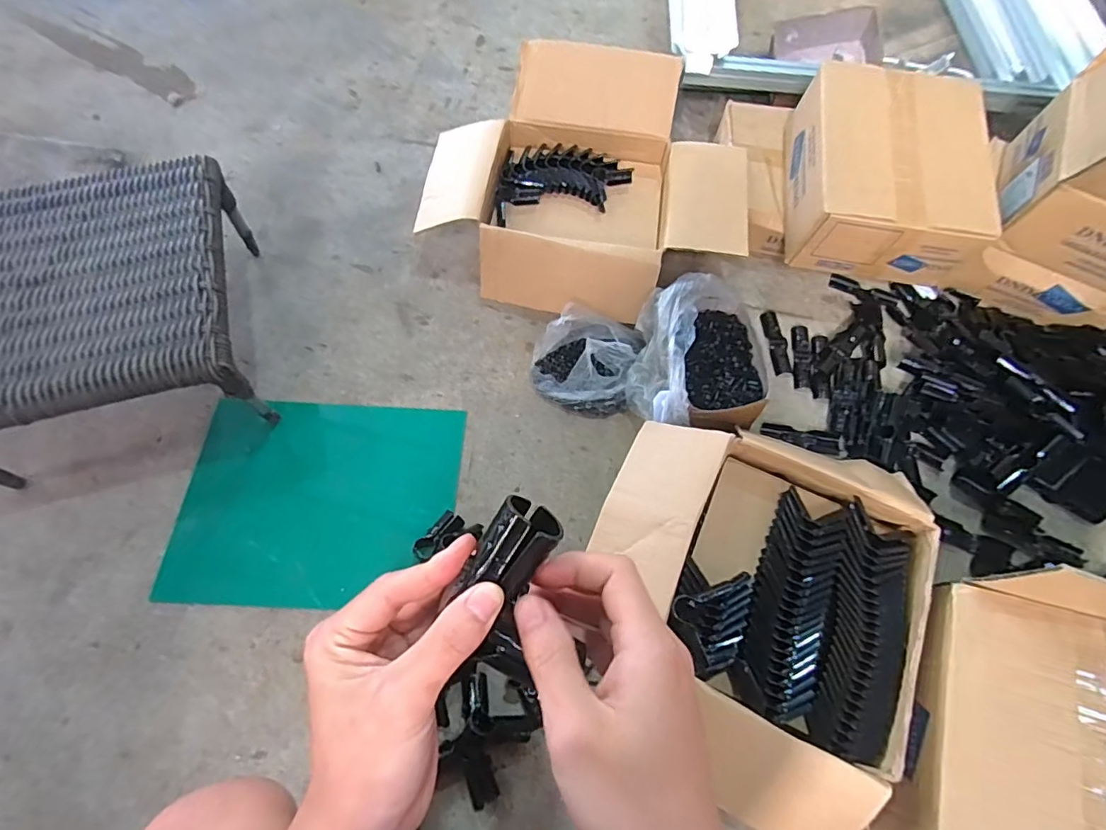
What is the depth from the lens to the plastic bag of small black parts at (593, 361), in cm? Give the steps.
Edges: (533, 349), (628, 375)
Physical span across the view ≈ 16.4 cm
Span in pixels = √((628 − 533)² + (375 − 349)²) = 98 px
Focal length ≈ 540 px
Distance = focal length × physical span / span in pixels = 540 × 16.4 / 98 = 90.4 cm
